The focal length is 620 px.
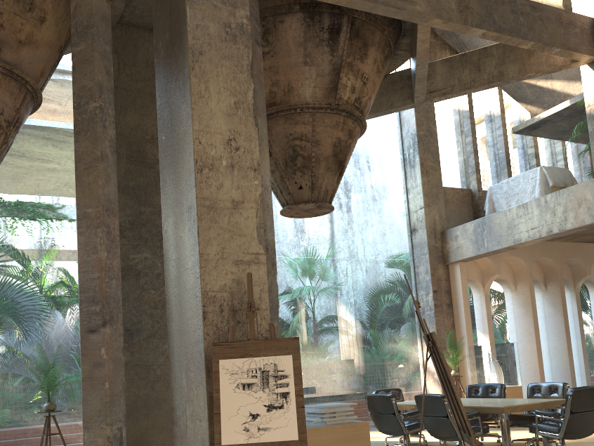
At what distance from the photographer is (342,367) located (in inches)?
2069

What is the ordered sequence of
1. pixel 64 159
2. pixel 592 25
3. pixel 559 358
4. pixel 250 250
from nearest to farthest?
pixel 250 250
pixel 592 25
pixel 559 358
pixel 64 159

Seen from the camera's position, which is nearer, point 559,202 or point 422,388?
point 559,202

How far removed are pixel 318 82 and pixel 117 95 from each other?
286cm

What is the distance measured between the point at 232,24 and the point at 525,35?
16.8 ft

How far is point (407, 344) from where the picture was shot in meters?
50.9

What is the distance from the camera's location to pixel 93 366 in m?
6.01

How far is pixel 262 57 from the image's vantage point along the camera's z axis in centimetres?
798

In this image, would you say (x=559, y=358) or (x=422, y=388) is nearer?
(x=559, y=358)

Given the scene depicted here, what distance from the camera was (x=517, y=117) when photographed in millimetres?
53358

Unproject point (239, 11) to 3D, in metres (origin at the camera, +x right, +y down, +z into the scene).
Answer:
(-0.54, -1.94, 6.00)

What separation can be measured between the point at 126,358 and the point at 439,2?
20.9 ft

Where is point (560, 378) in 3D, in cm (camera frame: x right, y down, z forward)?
(603, 356, 1398)

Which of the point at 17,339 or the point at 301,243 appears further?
the point at 301,243

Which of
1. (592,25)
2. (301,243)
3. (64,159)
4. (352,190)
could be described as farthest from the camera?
(352,190)

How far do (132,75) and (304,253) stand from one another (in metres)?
45.7

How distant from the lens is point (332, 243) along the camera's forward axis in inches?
2024

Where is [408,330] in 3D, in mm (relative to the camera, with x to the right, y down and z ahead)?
(9690, 9337, 53297)

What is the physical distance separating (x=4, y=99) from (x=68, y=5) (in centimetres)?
146

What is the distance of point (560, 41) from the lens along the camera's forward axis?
9.59m

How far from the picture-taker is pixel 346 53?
29.0ft

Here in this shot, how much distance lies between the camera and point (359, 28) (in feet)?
29.1

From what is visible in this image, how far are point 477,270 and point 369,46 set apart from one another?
6.53 meters
